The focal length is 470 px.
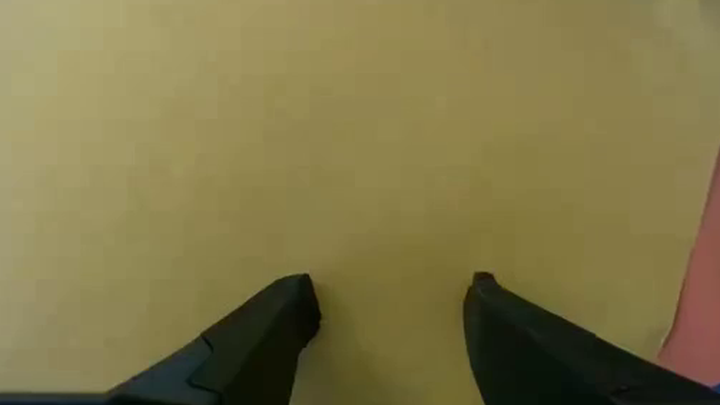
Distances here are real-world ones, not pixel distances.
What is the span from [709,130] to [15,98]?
0.169 m

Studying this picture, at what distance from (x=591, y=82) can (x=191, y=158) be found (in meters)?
0.100

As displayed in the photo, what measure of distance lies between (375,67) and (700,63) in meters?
0.081

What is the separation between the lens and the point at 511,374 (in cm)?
8.1

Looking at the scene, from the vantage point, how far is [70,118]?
0.108 metres

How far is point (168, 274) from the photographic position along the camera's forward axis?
0.108m

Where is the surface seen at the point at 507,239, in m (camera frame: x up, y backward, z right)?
(-0.009, -0.114, 0.036)

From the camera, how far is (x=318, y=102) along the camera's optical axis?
113mm

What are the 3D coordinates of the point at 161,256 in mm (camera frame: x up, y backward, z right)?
(-13, -108, -48)

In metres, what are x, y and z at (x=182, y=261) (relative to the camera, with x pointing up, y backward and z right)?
(-0.014, -0.109, -0.043)

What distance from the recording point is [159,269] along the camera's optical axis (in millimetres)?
108

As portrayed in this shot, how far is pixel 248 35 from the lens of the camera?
0.113 metres

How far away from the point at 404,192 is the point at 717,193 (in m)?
0.076

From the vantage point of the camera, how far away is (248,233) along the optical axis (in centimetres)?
11.1

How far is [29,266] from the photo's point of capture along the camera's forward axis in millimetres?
105

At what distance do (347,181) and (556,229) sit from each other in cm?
5.2

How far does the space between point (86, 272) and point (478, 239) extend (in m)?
0.095

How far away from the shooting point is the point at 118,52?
0.358 ft
